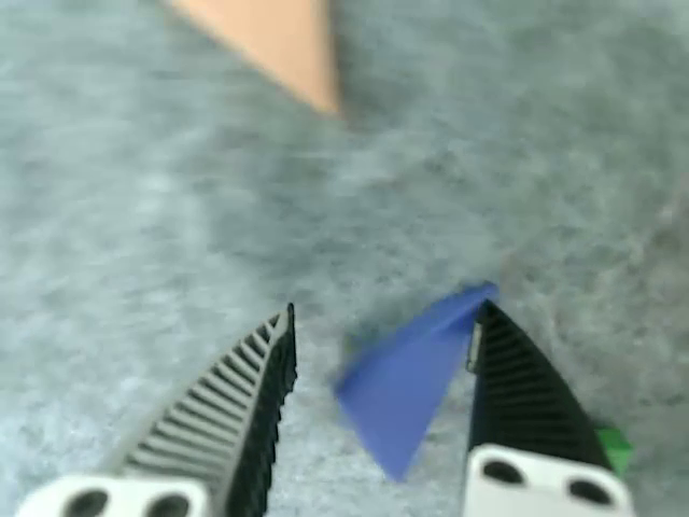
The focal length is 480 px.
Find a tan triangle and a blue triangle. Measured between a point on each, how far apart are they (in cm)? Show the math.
Tan triangle: pixel (283, 37), depth ≈ 9.1 cm
Blue triangle: pixel (391, 392), depth ≈ 12.8 cm
Difference across the image ≈ 8.0 cm
Depth difference = 12.8 - 9.1 = 3.7 cm
Straight-line distance = √(difference across the image² + depth difference²) = √(8.0² + 3.7²) = 8.8 cm
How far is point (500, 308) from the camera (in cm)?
12.2
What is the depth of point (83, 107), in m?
0.099
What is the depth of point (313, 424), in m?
0.139
